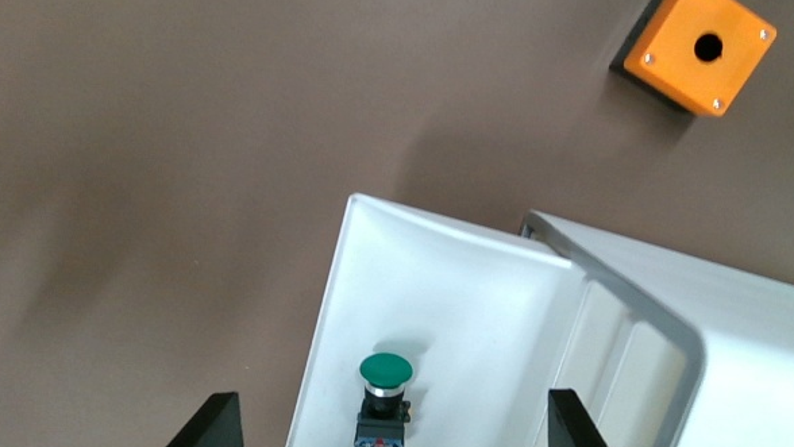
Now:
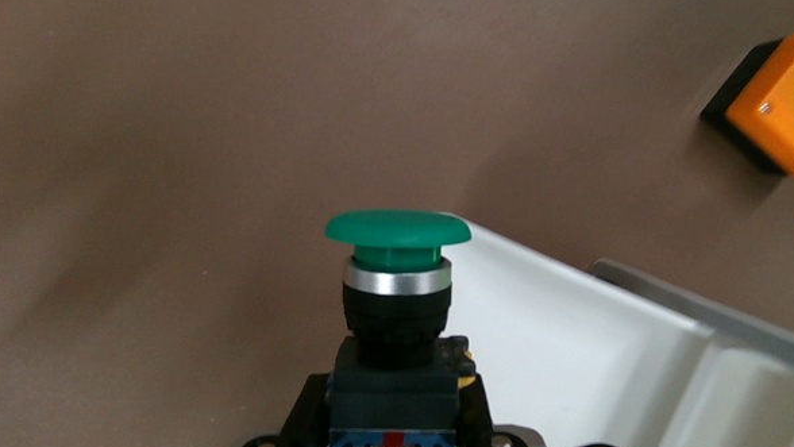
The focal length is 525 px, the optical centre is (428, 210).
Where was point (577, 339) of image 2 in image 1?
[496, 283]
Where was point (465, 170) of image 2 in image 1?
[400, 147]
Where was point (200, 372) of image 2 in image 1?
[208, 341]
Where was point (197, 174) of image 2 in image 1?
[177, 181]
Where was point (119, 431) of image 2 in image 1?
[154, 394]
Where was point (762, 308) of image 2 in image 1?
[691, 235]
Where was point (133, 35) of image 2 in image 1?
[103, 73]
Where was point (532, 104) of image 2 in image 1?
[451, 81]
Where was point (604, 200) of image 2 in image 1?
[529, 157]
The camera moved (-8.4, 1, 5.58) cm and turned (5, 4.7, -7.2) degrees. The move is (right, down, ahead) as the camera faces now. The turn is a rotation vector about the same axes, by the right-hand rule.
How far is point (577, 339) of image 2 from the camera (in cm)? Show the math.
In image 1: (496, 283)
Lens distortion: small
Corrected for the turn = (496, 283) rotated by (-5, -4.7, 7.2) degrees = (441, 335)
Parallax in x = 441 − 577 = -136 px
Pixels from centre = 441 − 428 = 13 px
Depth = (focal length × move right − pixels from centre × move ahead) / parallax = (525 × (-8.4) − 13 × 5.58) / (-136) = (-4410 − 72.54) / (-136) = -4482.54 / (-136) = 33.0 cm
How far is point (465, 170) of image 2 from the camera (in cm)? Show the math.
In image 1: (400, 147)
Lens distortion: small
Corrected for the turn = (400, 147) rotated by (-5, -4.7, 7.2) degrees = (362, 187)
Parallax in x = 362 − 465 = -103 px
Pixels from centre = 362 − 428 = -66 px
Depth = (focal length × move right − pixels from centre × move ahead) / parallax = (525 × (-8.4) − (-66) × 5.58) / (-103) = (-4410 − (-368.28)) / (-103) = -4041.72 / (-103) = 39.2 cm
